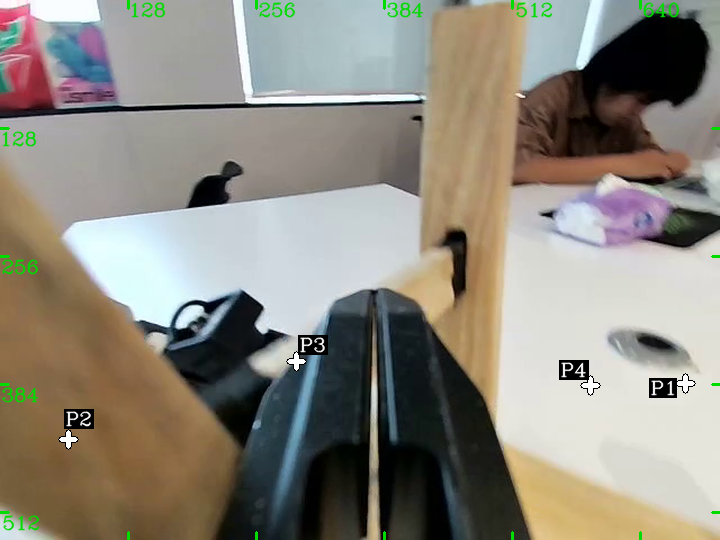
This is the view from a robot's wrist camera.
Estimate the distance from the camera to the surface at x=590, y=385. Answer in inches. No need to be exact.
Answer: approximately 10 inches
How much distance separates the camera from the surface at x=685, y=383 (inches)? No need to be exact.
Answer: approximately 10 inches
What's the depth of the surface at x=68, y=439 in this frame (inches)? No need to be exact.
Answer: approximately 2 inches
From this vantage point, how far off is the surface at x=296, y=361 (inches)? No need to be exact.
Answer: approximately 3 inches
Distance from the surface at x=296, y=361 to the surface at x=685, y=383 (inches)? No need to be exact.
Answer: approximately 12 inches
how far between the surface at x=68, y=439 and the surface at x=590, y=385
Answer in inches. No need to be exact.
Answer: approximately 11 inches
